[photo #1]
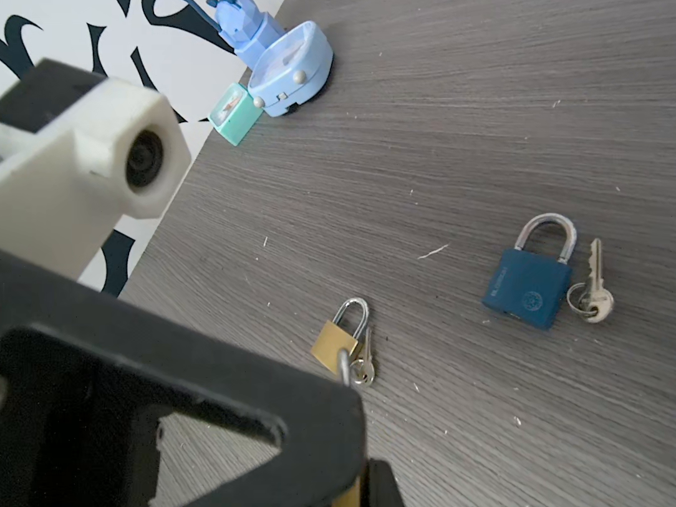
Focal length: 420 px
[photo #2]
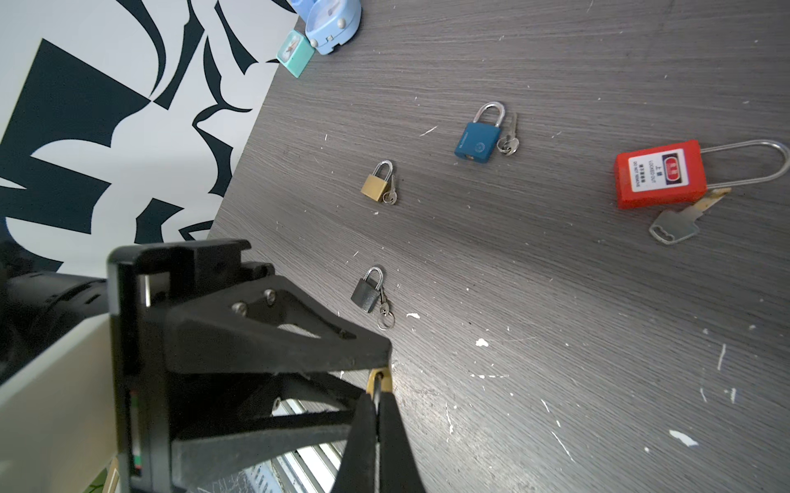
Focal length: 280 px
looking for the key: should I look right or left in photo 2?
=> right
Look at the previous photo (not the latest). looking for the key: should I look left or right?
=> right
